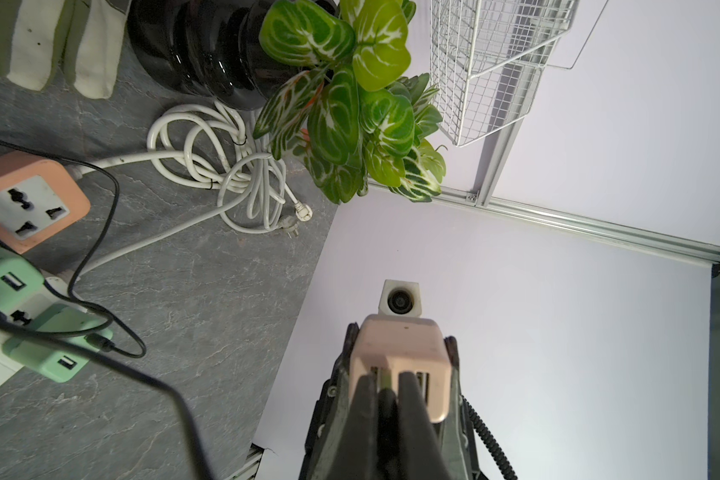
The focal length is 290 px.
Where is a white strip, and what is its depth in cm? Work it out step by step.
Position in the image: (101, 43)
Edges: (90, 98), (108, 4)
Span in pixels = sqrt((108 - 90)^2 + (98 - 4)^2) = 96 px
Real span: about 7.4 cm
Distance from the camera = focal length * real span / span in pixels = 290 * 7.4 / 96 = 22.4 cm
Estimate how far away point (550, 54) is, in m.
0.376
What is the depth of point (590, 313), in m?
0.690
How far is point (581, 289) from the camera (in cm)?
70.9
